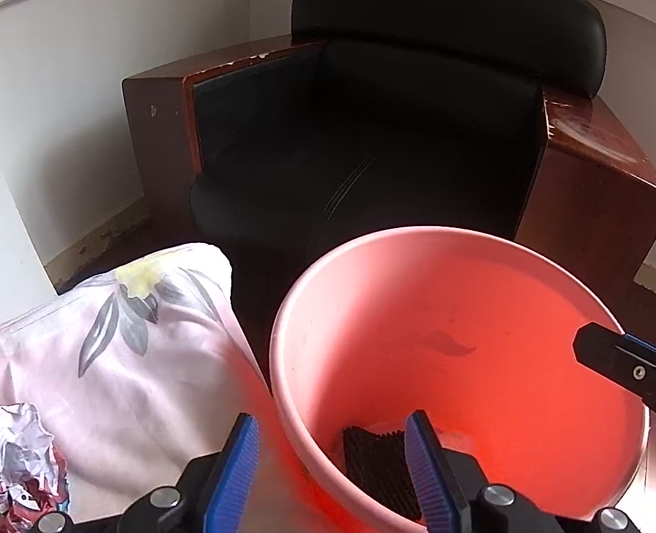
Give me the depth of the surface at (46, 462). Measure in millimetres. 151 mm from the camera.
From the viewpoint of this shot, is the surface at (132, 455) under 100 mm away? no
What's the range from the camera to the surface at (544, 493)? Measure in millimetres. The surface at (544, 493) sits about 208 mm away.
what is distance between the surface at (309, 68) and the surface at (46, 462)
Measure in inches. ~37.7 in
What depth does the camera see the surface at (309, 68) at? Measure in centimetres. Approximately 90.0 cm.
